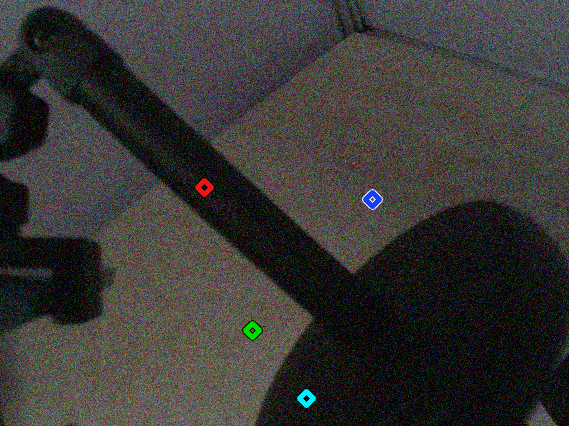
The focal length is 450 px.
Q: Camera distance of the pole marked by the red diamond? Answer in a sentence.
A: The depth of the pole marked by the red diamond is 12.0 cm.
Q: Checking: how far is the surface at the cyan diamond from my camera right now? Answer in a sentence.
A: Measured from the camera, the surface at the cyan diamond is 12.7 cm away.
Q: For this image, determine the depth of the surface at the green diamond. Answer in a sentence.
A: The camera is separated from the surface at the green diamond by 40.4 cm.
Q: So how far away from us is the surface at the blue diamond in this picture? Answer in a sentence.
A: In this image, the depth of the surface at the blue diamond is roughly 45.3 cm.
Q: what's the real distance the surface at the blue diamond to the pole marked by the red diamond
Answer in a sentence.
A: The direct distance between the surface at the blue diamond and the pole marked by the red diamond works out to 35.2 cm.
